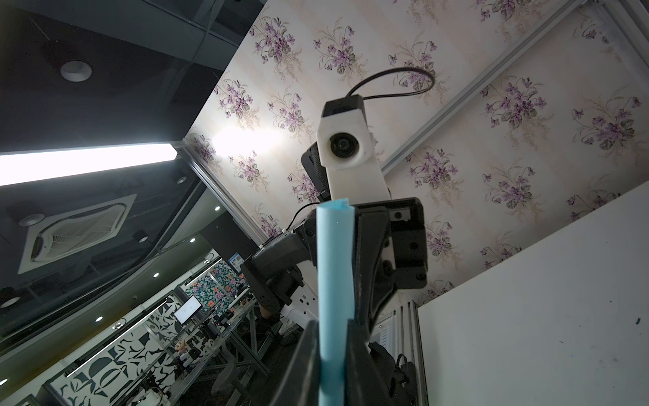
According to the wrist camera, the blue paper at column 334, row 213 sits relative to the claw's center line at 5.4 cm up.
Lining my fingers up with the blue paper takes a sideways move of 0.2 cm right.
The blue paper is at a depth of 6.8 cm.
